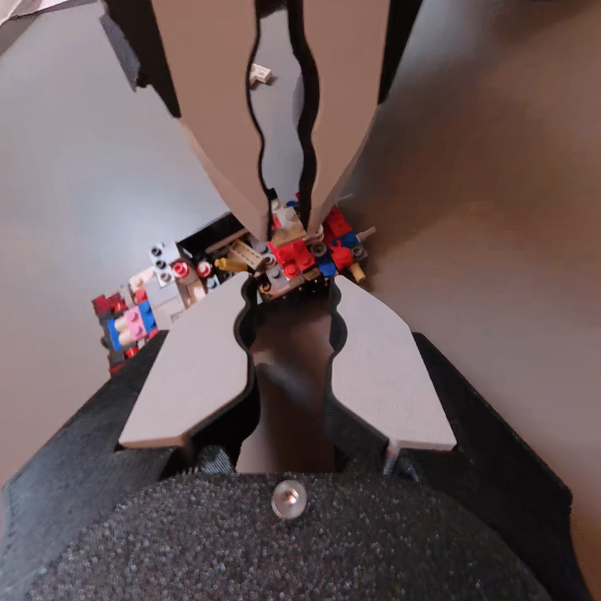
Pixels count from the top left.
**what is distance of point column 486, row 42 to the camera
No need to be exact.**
18cm

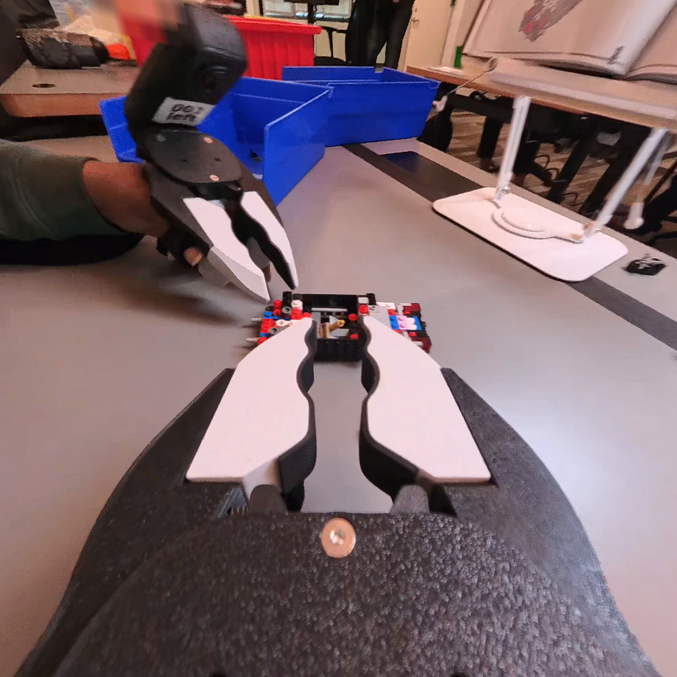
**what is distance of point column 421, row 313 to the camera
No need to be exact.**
27cm

